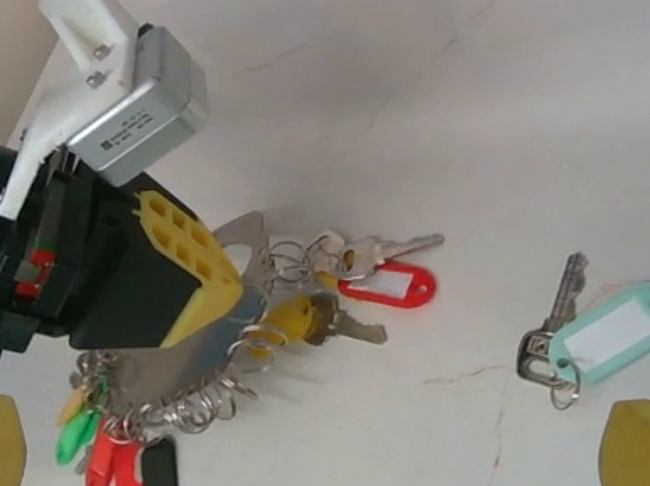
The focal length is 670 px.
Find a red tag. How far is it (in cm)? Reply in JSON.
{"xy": [400, 284], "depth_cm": 30.7}
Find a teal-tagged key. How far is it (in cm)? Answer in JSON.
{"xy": [640, 318], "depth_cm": 23.2}
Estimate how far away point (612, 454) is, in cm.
9.2
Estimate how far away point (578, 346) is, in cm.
24.1
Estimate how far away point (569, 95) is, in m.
0.29
